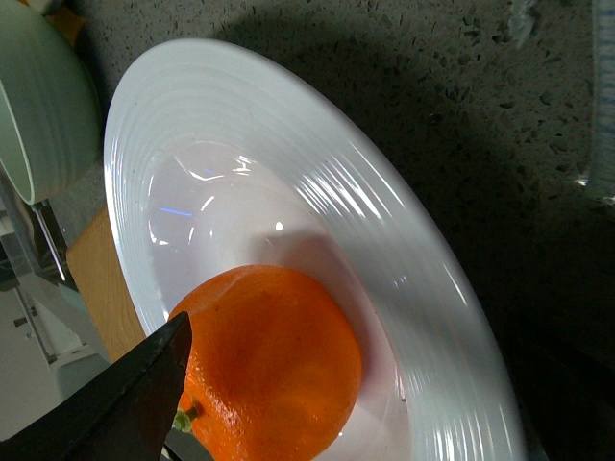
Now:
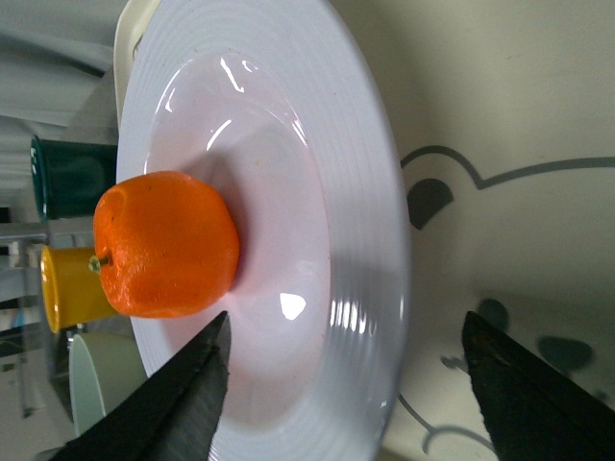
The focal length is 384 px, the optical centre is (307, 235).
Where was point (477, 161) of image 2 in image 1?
out of view
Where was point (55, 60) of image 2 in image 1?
out of view
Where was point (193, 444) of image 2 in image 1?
on the gripper
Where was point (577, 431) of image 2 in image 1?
on the gripper
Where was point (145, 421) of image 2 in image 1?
on the gripper
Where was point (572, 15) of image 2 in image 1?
out of view
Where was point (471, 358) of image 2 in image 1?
on the gripper
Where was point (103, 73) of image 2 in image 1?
out of view
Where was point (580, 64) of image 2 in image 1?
out of view
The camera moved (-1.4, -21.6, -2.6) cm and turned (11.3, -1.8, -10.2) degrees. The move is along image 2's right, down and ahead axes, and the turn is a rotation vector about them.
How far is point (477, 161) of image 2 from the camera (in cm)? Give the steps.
In image 1: out of view, so can't triangulate
Estimated depth ~ 10.3 cm
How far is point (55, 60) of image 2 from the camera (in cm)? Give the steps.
In image 1: out of view, so can't triangulate
Estimated depth ~ 37.2 cm
